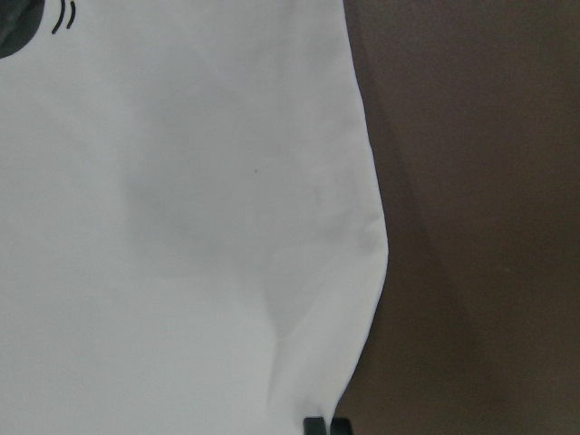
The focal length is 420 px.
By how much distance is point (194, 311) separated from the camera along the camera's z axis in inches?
8.65

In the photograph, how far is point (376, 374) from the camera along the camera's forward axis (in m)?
0.20

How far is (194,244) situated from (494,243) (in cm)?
14.8

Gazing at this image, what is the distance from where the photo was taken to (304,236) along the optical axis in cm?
21.0

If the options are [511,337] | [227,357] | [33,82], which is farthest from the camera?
[33,82]

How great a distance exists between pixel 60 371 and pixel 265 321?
0.12m

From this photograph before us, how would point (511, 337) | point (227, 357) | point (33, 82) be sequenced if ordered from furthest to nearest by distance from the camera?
point (33, 82) → point (227, 357) → point (511, 337)

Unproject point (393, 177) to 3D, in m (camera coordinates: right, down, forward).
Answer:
(0.050, -0.019, 0.204)

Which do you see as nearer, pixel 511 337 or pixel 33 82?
pixel 511 337

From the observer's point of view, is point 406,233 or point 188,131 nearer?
point 406,233

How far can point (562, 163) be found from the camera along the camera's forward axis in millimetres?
190

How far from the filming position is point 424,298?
0.20 metres

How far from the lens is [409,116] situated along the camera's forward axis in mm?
203

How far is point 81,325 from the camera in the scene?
0.758 ft

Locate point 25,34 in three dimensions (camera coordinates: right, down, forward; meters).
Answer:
(-0.153, -0.104, 0.240)

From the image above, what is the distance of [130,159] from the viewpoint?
227 mm

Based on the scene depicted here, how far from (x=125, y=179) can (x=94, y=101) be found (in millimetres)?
48

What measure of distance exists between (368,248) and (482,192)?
0.194 feet

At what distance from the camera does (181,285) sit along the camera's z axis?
0.22 metres

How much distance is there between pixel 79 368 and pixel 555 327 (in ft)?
0.80

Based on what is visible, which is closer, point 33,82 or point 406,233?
point 406,233

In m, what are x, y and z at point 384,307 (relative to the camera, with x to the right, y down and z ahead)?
(0.045, 0.044, 0.202)

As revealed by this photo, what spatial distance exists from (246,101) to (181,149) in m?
0.04
